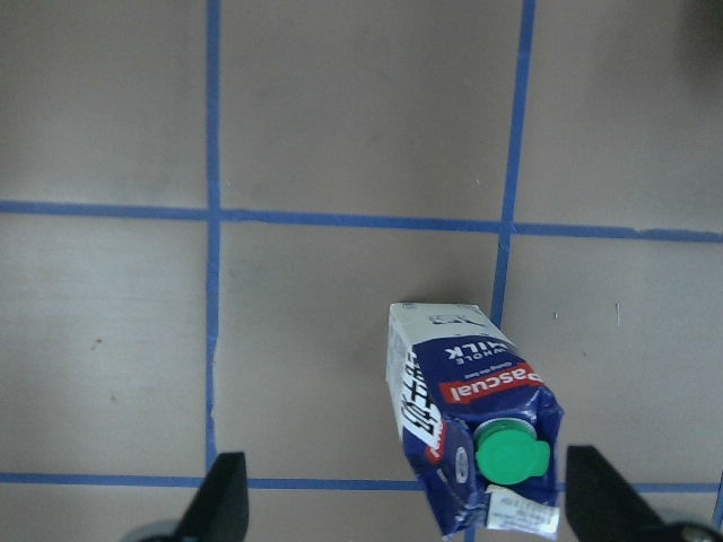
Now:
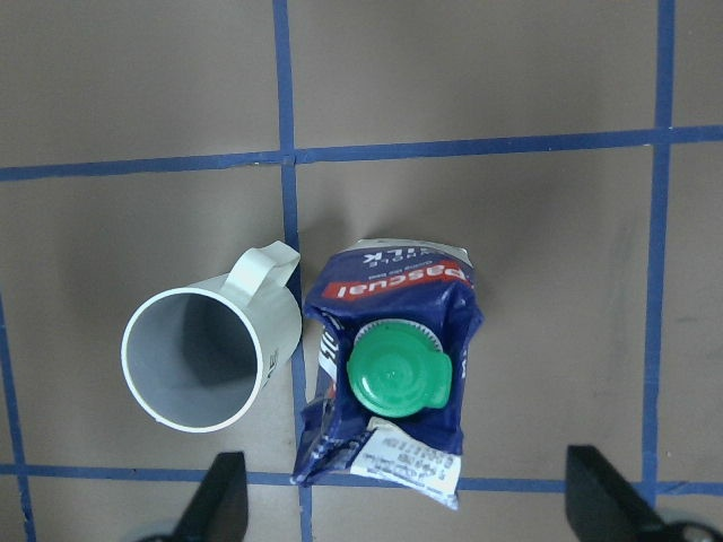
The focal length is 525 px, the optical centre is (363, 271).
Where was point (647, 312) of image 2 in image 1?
[207, 49]
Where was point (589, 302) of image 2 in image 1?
[156, 36]
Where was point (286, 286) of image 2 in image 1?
out of view
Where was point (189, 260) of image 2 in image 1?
out of view
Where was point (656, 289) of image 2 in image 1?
[213, 28]
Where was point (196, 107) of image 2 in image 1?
out of view
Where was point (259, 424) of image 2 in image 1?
out of view
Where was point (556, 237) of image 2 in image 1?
out of view
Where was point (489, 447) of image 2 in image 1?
[74, 174]
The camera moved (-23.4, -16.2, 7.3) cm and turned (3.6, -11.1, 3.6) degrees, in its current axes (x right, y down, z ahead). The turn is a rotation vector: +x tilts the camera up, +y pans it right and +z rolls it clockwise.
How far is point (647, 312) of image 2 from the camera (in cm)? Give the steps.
Match in image 1: (207, 49)
Lens distortion: small
With the camera's turn undone = (207, 49) rotated by (-3.6, 11.1, -3.6) degrees = (304, 101)
Parallax in x = 304 - 647 = -343 px
Pixels from centre = 304 - 363 = -59 px
Depth = (focal length * move right - pixels from centre * move ahead) / parallax = (525 * (-23.4) - (-59) * 7.3) / (-343) = (-12285 - (-430.7)) / (-343) = -11854.3 / (-343) = 34.6 cm
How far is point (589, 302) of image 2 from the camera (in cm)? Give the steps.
Match in image 1: (156, 36)
Lens distortion: small
With the camera's turn undone = (156, 36) rotated by (-3.6, 11.1, -3.6) degrees = (258, 96)
Parallax in x = 258 - 589 = -331 px
Pixels from centre = 258 - 363 = -105 px
Depth = (focal length * move right - pixels from centre * move ahead) / parallax = (525 * (-23.4) - (-105) * 7.3) / (-331) = (-12285 - (-766.5)) / (-331) = -11518.5 / (-331) = 34.8 cm
